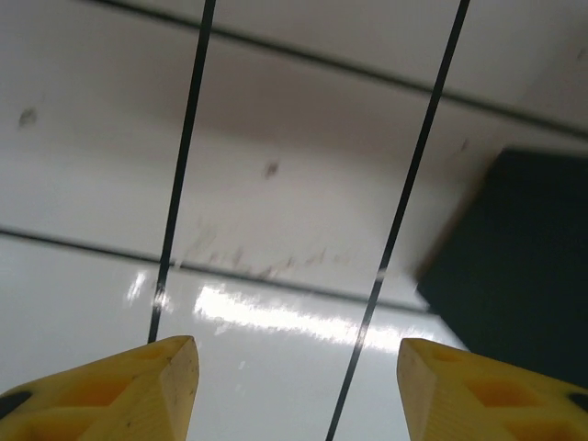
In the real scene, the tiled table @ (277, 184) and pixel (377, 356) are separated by 10.1cm, point to point.
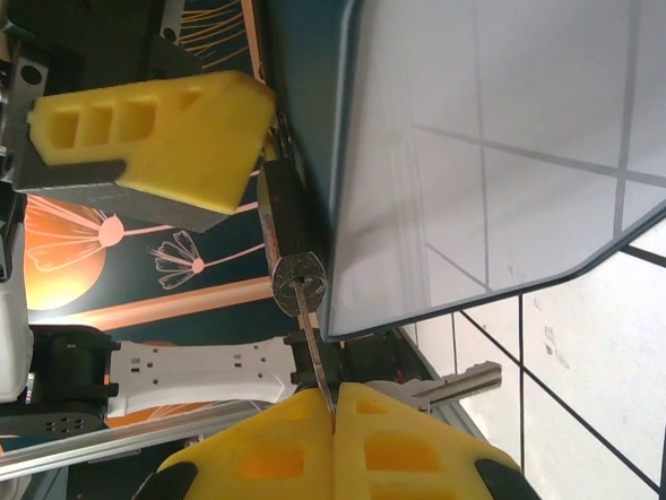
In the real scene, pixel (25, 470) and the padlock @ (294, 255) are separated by 102.5cm, point to point.
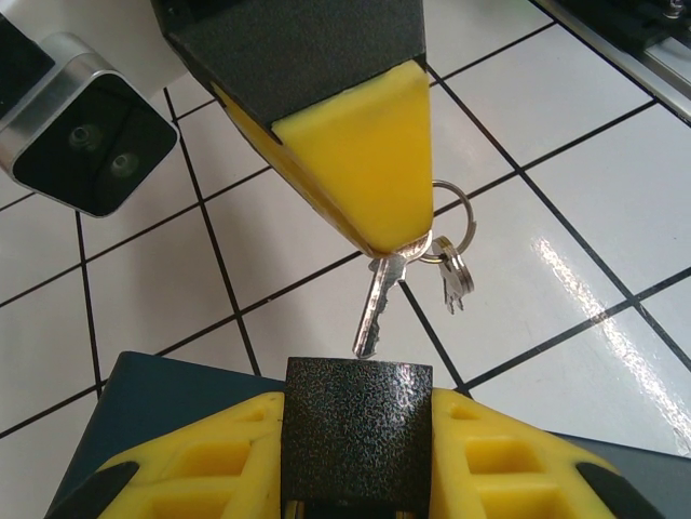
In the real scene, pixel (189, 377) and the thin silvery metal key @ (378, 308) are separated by 5.9cm, point to point.
